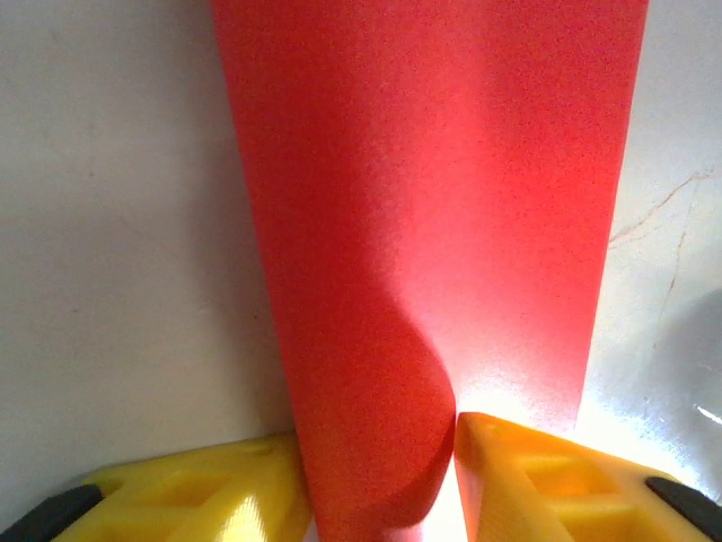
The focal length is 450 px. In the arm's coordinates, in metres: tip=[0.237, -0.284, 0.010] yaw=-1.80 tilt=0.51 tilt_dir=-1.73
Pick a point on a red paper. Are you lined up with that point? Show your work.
Red paper: pixel (429, 203)
Spot straight below the gripper: (369, 435)
Error right in the picture ≈ 0.007 m
Error up in the picture ≈ 0.051 m
Picture right, in the arm's axes = (cos(yaw), sin(yaw)) = (cos(-1.80), sin(-1.80)) = (-0.227, -0.974)
Picture up, in the arm's axes = (-sin(yaw), cos(yaw)) = (0.974, -0.227)
Move = error right * picture right + error up * picture up = 0.007 * (-0.227, -0.974) + 0.051 * (0.974, -0.227) = (0.048, -0.018) m
New position = tip + move = (0.237, -0.284) + (0.048, -0.018) = (0.285, -0.302) m
Distance to move = sqrt(0.048^2 + (-0.018)^2) = 0.051 m
Lined up (within 0.02 m)? 0.051 >= 0.02, so no
